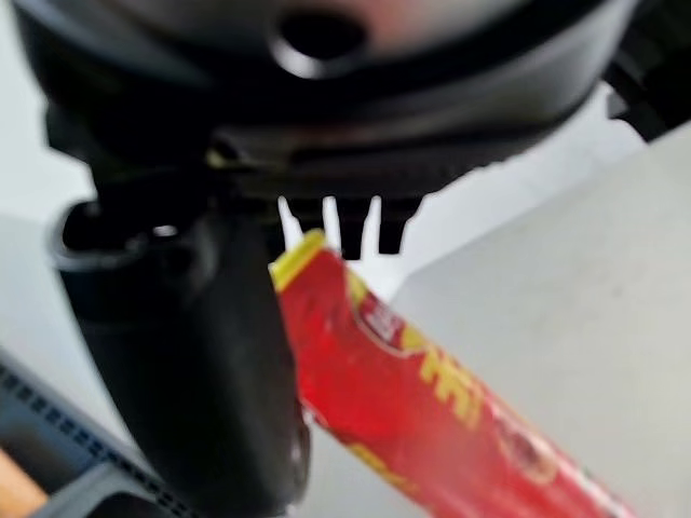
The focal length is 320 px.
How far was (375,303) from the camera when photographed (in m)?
0.129

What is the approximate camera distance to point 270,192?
0.230 feet

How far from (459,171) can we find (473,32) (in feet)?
0.091

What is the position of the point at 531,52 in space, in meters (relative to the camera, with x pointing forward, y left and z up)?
(0.041, -0.024, 0.028)

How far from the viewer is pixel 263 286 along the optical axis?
73 millimetres

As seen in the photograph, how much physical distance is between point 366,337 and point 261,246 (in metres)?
0.061

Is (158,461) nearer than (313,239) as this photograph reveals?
Yes

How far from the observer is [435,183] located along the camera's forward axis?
7.5cm

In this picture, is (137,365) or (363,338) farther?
(363,338)

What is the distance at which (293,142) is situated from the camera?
57 mm

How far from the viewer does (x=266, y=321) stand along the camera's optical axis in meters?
0.075

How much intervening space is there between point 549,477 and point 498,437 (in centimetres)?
2.3

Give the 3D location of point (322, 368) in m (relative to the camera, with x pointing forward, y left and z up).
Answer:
(0.114, 0.008, -0.034)

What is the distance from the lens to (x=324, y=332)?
117 mm

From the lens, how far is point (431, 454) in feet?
0.375

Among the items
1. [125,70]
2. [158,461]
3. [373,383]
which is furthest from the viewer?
[373,383]

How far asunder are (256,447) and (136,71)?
2.98 inches

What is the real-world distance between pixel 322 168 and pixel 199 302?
0.114ft

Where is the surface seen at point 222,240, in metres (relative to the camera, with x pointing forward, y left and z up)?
(0.063, 0.024, 0.006)

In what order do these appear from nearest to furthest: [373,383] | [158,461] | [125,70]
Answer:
[125,70], [158,461], [373,383]

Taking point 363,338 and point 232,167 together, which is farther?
point 363,338

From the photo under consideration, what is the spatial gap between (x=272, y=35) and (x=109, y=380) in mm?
66

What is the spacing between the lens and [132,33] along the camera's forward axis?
4.5 centimetres
